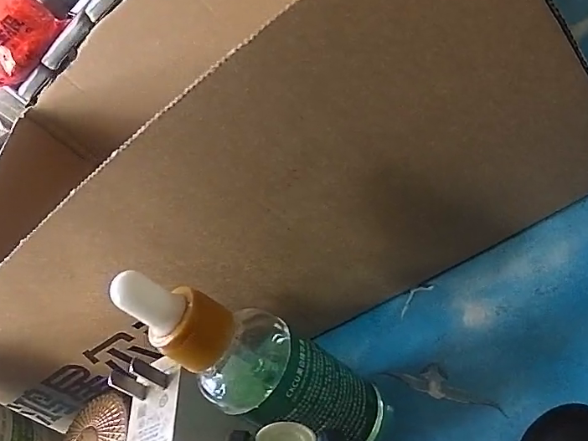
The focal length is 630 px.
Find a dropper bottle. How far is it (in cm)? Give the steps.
Position in the image: (265, 373)
Edge pixels: (226, 413), (262, 310)
Apparent span = √((262 - 226)² + (413 - 310)²) = 109 px
Actual span ≈ 3.4 cm
Depth = focal length × actual span / apparent span = 630 × 3.4 / 109 = 19.7 cm
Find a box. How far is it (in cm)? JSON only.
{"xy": [344, 90], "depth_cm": 16.9}
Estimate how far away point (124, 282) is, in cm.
16.9
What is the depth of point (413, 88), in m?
0.168
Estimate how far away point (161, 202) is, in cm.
20.1
